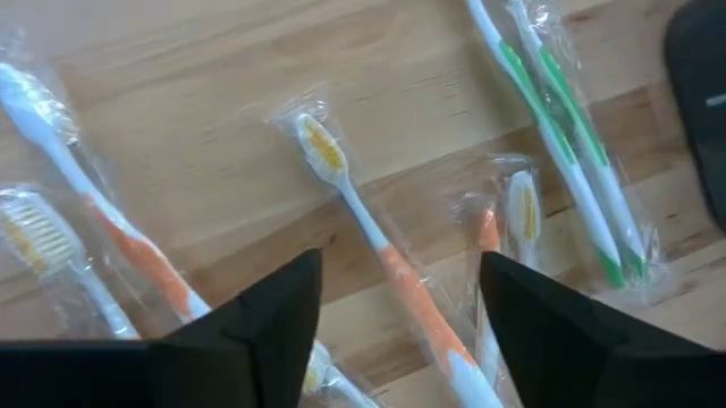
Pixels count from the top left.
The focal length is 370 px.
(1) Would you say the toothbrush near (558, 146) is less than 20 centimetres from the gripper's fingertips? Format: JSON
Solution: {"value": true}
